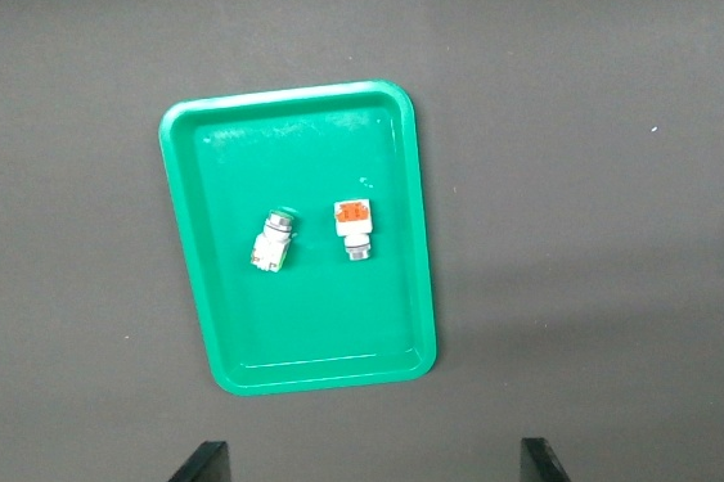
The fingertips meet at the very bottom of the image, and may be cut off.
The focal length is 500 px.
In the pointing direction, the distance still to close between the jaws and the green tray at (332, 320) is 42.9 cm.
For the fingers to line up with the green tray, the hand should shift 8.1 cm to the left.
